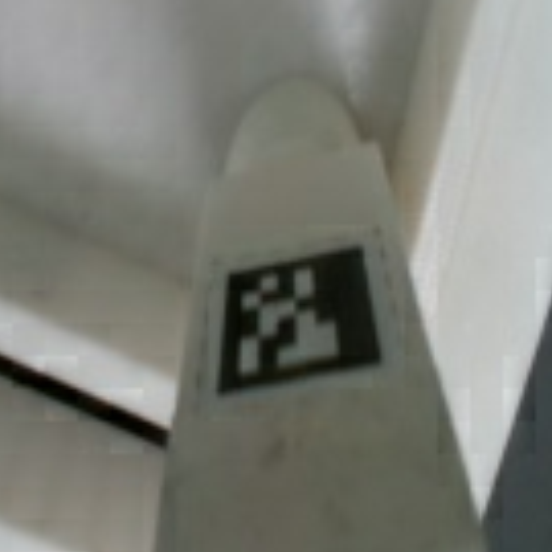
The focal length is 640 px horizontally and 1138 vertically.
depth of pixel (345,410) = 73 millimetres
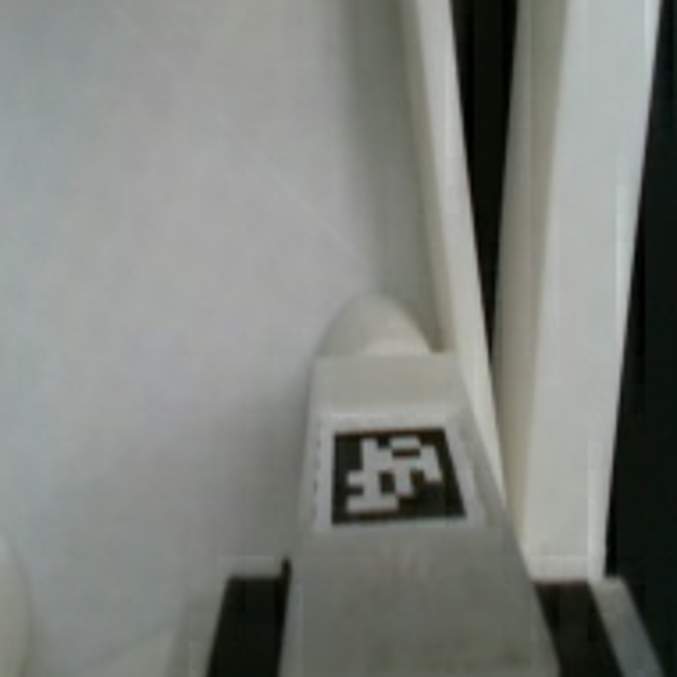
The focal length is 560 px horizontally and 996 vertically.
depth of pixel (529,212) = 126 millimetres
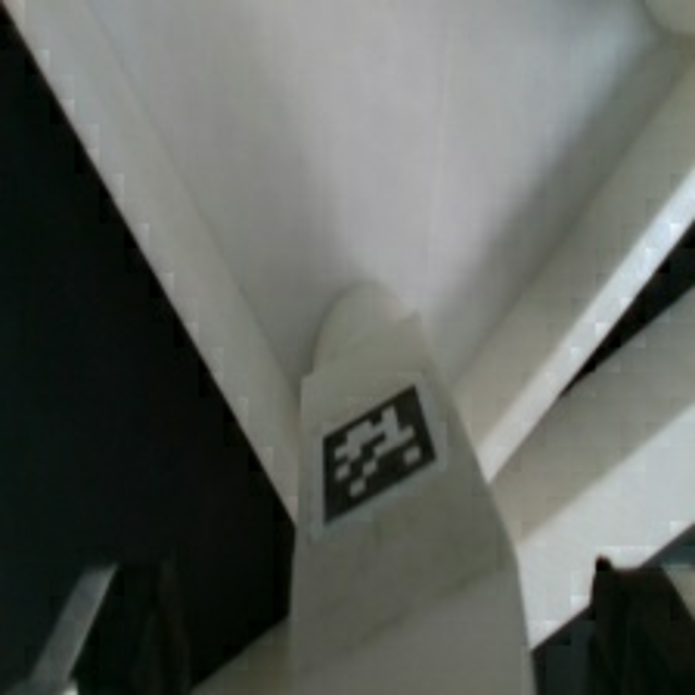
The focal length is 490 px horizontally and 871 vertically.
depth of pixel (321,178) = 141 millimetres
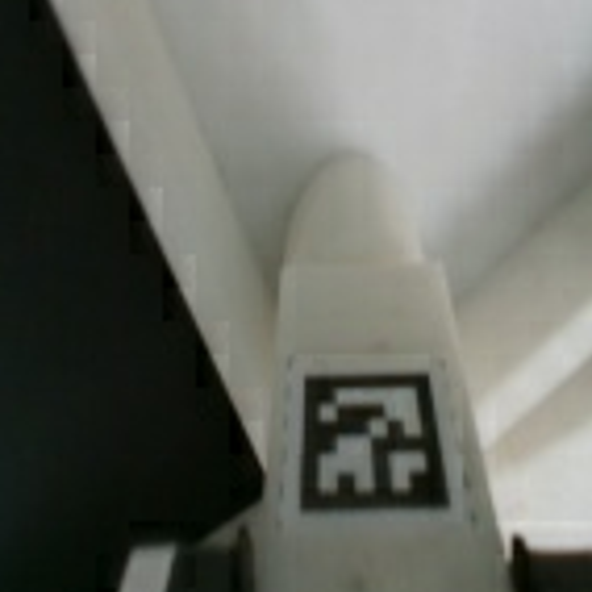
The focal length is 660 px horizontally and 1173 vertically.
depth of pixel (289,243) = 155 millimetres
